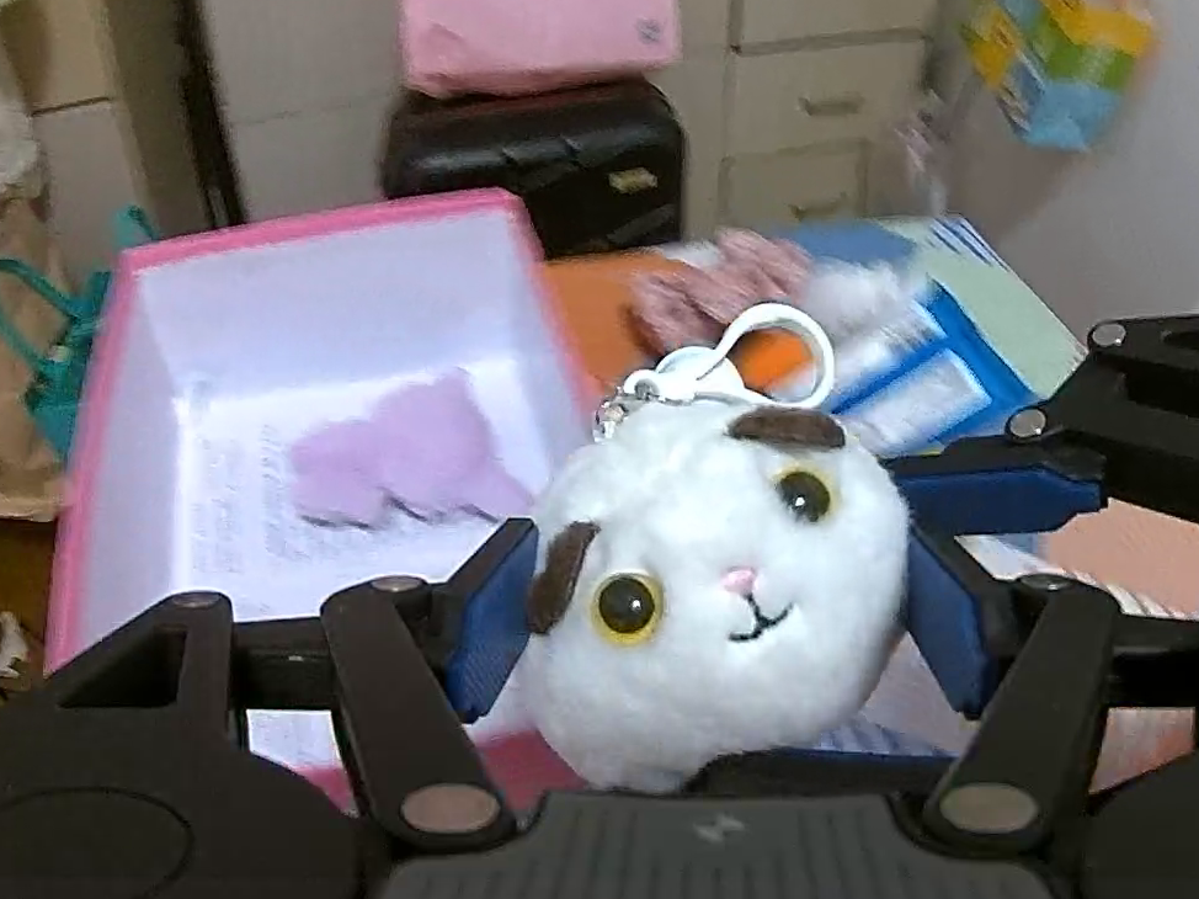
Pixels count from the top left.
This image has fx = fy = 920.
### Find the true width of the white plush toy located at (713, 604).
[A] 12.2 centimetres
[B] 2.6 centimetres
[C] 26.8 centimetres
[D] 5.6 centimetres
D

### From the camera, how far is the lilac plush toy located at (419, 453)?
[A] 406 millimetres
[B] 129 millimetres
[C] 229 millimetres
A

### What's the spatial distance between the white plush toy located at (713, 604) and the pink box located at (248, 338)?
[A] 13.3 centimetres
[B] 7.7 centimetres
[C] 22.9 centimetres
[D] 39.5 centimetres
D

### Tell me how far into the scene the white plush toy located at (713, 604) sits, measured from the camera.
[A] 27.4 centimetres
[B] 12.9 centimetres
B

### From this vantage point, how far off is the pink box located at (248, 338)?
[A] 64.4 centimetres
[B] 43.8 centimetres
B

